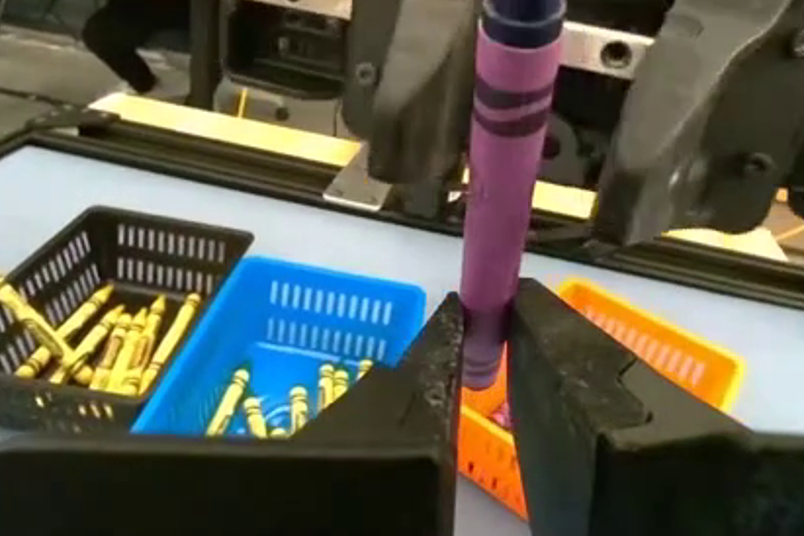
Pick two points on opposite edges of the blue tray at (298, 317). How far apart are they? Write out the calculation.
Actual span ≈ 9.2 cm
Opposite edges: (276, 424), (284, 262)
Span in pixels = √((284 - 276)² + (424 - 262)²) = 162 px
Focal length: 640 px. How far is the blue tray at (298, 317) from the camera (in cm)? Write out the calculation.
Depth = focal length · actual span / span in pixels = 640 · 9.2 / 162 = 36.3 cm
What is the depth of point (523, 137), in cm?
7.2
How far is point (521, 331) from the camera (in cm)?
8.4
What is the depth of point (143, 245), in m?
0.418
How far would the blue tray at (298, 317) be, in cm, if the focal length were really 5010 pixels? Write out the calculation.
Depth = focal length · actual span / span in pixels = 5010 · 9.2 / 162 = 284.5 cm
